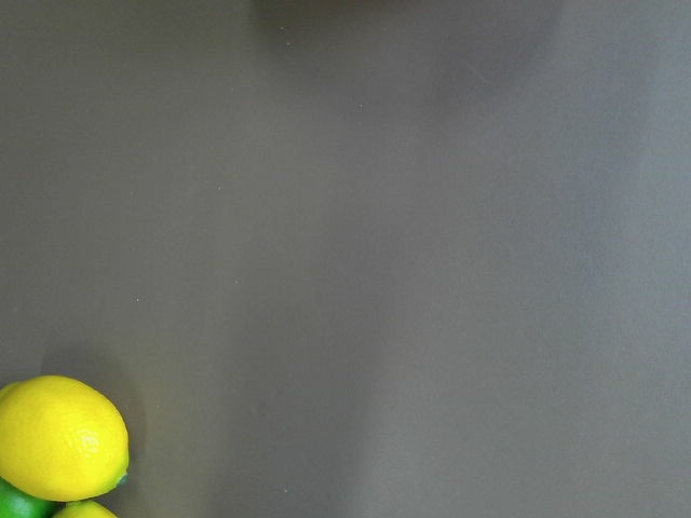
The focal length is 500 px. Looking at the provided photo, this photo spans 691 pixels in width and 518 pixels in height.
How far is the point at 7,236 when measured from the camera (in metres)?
0.364

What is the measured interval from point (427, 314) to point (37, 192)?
0.292m

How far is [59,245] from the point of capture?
0.358 meters

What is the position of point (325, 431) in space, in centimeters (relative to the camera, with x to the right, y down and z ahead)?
(-1.4, 11.4, 32.6)

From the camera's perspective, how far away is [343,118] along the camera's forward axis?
1.089ft

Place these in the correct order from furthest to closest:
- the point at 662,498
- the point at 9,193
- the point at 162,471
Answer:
the point at 9,193 > the point at 162,471 > the point at 662,498

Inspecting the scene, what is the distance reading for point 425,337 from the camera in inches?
12.55

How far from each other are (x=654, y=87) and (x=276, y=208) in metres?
0.248

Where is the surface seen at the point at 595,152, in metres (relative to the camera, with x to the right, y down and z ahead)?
(0.154, -0.065, 0.308)

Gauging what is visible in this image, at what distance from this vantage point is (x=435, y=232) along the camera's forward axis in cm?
32.0

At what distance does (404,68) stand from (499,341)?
187 millimetres

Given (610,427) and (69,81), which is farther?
(69,81)

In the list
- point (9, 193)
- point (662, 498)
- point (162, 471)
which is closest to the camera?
point (662, 498)

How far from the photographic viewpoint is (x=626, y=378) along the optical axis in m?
0.301

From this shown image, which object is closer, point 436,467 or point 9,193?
point 436,467

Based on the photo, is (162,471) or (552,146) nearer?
(552,146)

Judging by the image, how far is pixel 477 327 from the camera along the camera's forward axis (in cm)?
31.4

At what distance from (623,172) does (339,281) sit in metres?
0.188

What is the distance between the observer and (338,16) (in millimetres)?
335

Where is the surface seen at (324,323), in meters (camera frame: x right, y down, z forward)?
(-0.015, 0.043, 0.329)

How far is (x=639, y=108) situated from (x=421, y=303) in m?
0.180

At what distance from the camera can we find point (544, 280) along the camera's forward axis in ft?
1.016

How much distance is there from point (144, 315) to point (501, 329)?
240 mm
